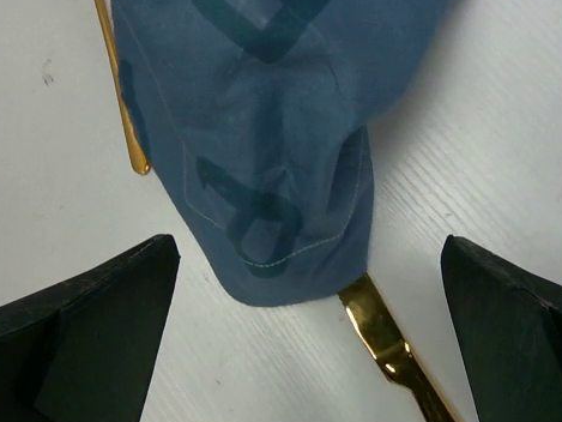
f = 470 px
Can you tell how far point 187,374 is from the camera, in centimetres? about 25.8 cm
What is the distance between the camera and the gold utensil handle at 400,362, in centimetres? about 22.9 cm
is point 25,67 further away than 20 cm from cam yes
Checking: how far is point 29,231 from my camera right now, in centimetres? about 29.3 cm
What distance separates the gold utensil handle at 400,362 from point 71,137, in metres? about 0.229 m
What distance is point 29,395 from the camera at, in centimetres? about 7.7 cm
